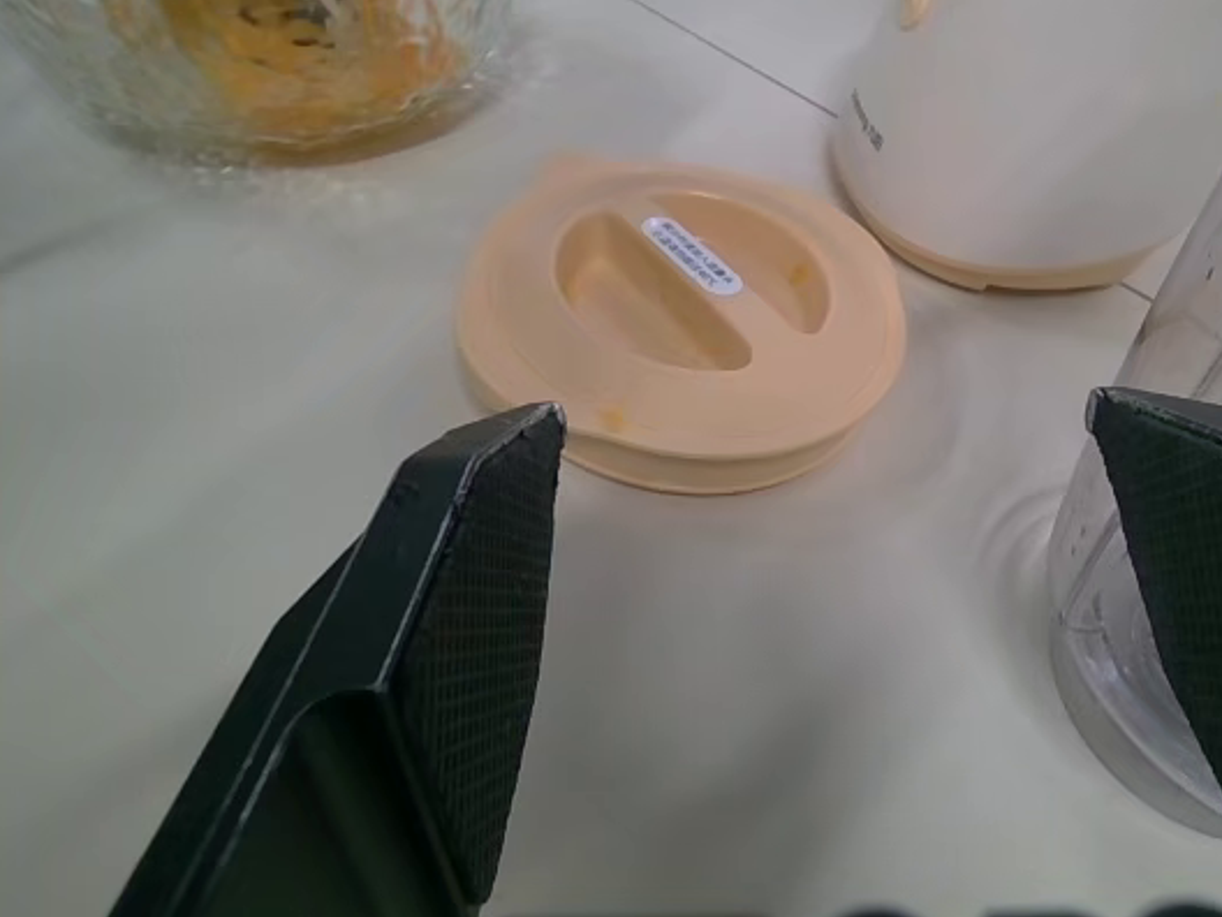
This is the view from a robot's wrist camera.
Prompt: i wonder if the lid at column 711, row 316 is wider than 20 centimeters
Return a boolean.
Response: false

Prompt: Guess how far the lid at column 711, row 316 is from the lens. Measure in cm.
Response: 26.8 centimeters

